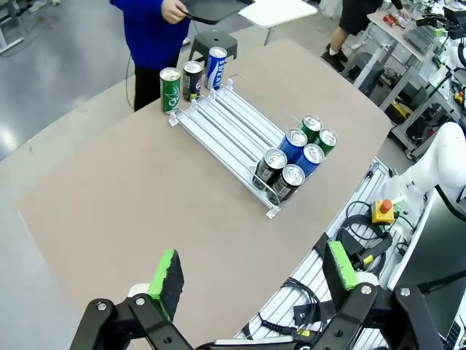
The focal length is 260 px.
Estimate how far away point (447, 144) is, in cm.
60.7
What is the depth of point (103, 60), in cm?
199.0
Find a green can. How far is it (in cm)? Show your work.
Location: (170, 76)
Edge pixels: (160, 90), (180, 90)
Size in the image = 180 − 160 = 20 px
Real size ≈ 5.1 cm
Depth = focal length × real size / size in the image = 260 × 5.1 / 20 = 66.3 cm
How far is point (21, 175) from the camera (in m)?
1.37
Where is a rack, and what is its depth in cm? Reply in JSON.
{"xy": [226, 124], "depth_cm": 73.5}
